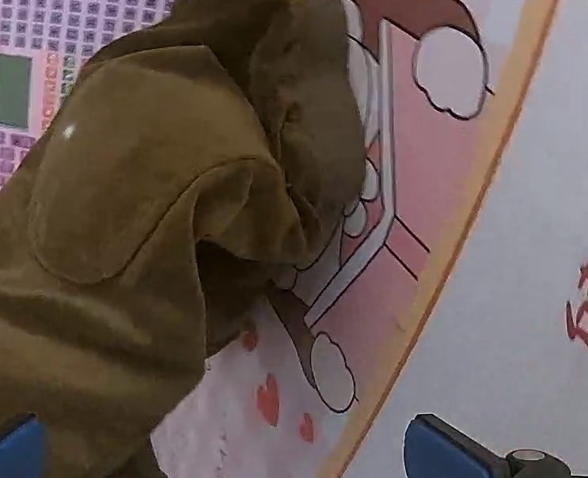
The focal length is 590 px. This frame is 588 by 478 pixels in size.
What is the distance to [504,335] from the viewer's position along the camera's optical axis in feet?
0.632

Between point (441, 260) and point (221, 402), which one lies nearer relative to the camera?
point (441, 260)

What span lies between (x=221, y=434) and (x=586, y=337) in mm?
329

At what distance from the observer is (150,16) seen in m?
0.434

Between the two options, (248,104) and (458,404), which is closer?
(458,404)

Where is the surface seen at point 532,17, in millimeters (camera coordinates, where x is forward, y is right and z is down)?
(176, 81, -74)

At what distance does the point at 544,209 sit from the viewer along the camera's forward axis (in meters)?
0.178

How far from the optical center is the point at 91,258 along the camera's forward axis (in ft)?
0.671

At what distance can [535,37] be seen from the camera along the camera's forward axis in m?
0.177

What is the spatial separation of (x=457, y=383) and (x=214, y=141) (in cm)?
13.1

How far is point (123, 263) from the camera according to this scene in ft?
0.676

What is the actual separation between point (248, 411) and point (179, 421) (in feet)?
0.563

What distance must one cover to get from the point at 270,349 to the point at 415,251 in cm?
15.0

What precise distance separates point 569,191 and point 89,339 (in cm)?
16.7

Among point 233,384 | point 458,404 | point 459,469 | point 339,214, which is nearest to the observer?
point 459,469

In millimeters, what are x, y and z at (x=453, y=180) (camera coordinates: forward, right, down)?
(216, 60, -22)

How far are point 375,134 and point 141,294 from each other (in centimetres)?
12.5

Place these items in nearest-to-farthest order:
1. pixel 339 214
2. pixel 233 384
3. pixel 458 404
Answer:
pixel 458 404
pixel 339 214
pixel 233 384

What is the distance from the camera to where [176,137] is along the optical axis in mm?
225

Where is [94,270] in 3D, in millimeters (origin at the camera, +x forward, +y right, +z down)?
(204, -71, 11)

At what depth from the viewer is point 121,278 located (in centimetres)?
20.6

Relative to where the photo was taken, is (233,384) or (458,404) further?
(233,384)

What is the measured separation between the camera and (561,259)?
172 millimetres
